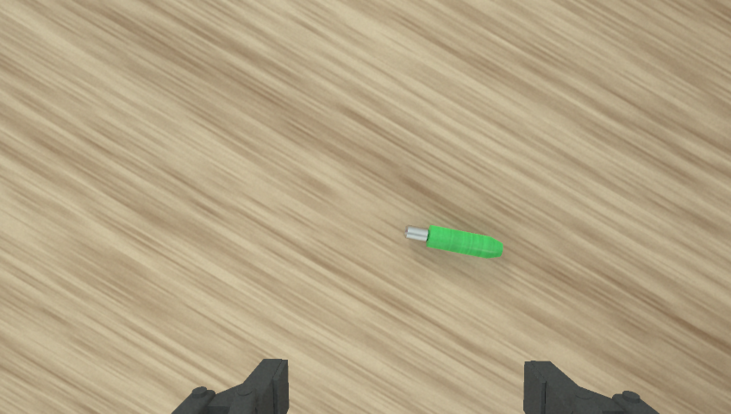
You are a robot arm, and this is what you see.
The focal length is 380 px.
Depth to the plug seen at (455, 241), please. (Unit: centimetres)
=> 21.4
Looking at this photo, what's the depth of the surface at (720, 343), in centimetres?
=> 22.4
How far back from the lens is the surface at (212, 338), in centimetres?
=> 23.6
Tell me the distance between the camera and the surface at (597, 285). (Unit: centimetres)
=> 22.5
